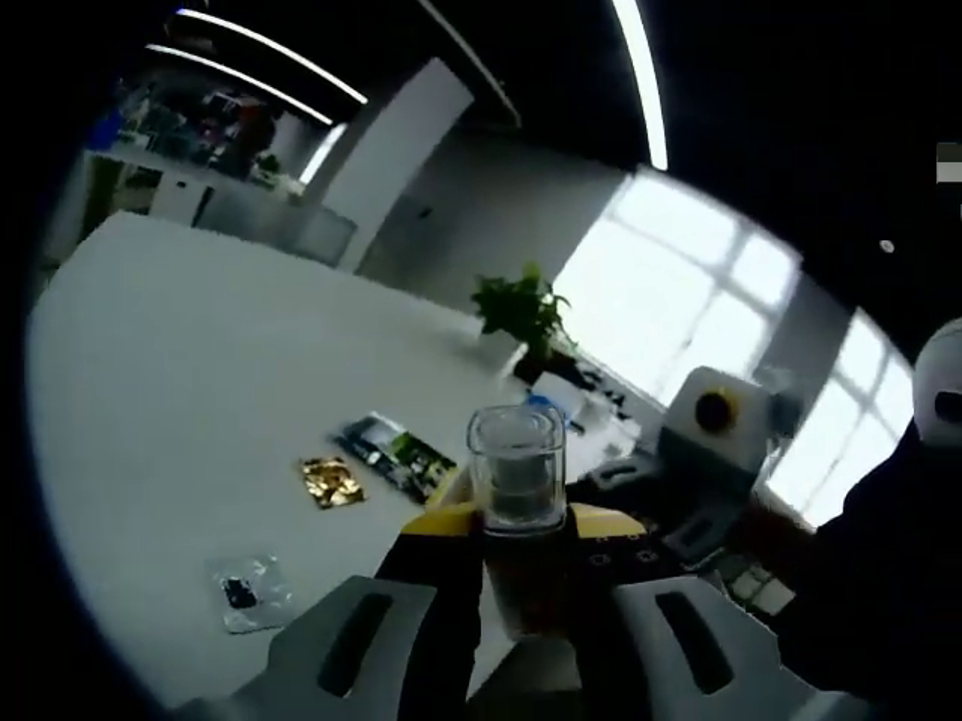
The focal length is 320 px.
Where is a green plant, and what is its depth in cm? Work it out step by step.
Position in the image: (522, 307)
Opposite edges: (478, 286), (561, 321)
Size in pixels = √((561 − 478)² + (321 − 286)²) = 90 px
Real size ≈ 32.3 cm
Depth = focal length × real size / size in pixels = 320 × 32.3 / 90 = 114.8 cm
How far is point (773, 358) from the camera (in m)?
1.87
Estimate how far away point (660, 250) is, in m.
2.23
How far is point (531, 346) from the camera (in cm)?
112.3
